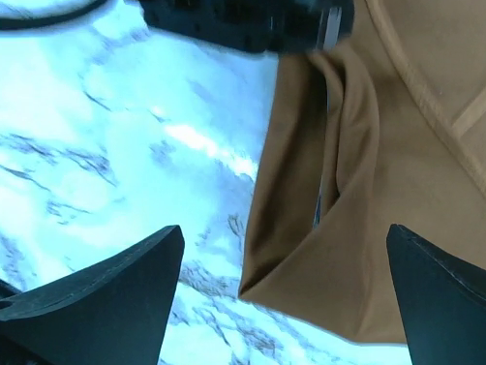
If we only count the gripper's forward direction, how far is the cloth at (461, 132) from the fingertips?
About 6.5 centimetres, forward only.
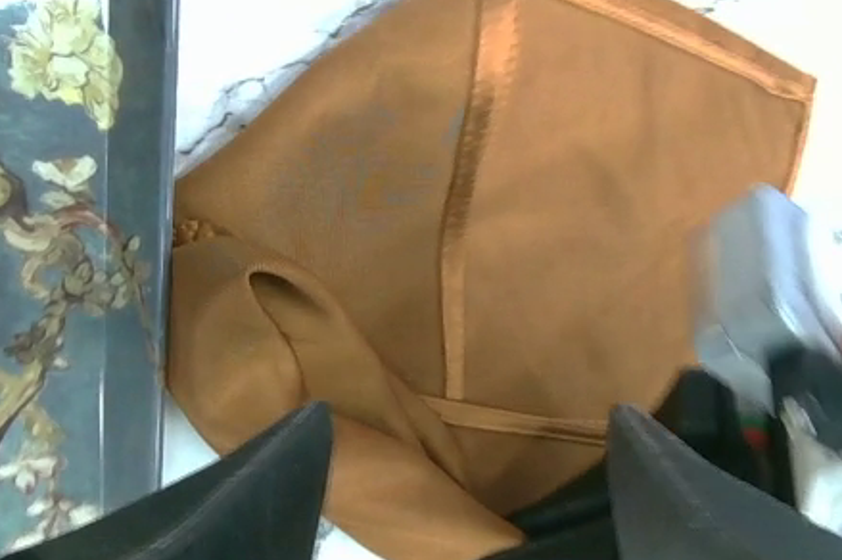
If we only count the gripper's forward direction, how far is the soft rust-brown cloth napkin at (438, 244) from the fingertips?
About 9.9 centimetres, forward only.
